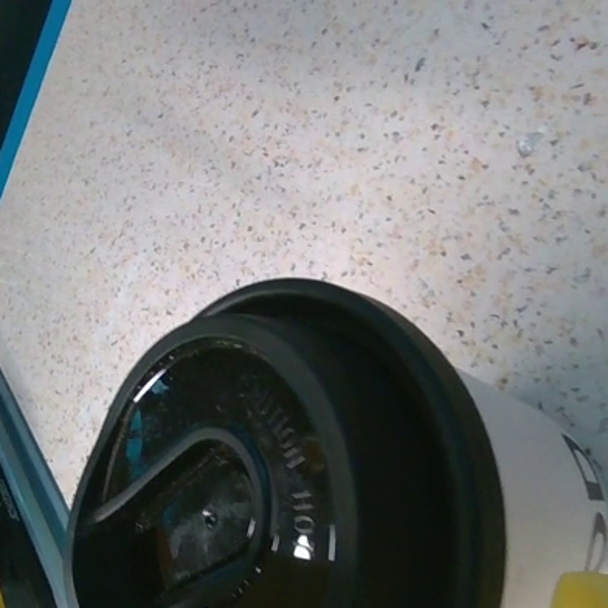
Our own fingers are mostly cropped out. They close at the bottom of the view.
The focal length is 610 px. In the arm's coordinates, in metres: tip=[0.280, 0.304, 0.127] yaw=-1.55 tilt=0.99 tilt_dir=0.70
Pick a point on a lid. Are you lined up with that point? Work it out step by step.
Lid: at (264, 543)
Going straight down, the gripper lands at: (275, 604)
Offset right in the picture ≈ 0.000 m
Offset up in the picture ≈ 0.009 m
Picture right, in the arm's axes = (cos(yaw), sin(yaw)) = (cos(-1.55), sin(-1.55)) = (0.021, -1.000)
Picture up, in the arm's axes = (-sin(yaw), cos(yaw)) = (1.000, 0.021)
Move = offset right · picture right + offset up · picture up = 0.000 · (0.021, -1.000) + 0.009 · (1.000, 0.021) = (0.009, 0.000) m
Target = tip + move = (0.280, 0.304) + (0.009, 0.000) = (0.289, 0.304) m
Length of the move = √(0.009² + 0.000²) = 0.009 m
Lined up (within 0.02 m)? 0.009 < 0.02, so yes
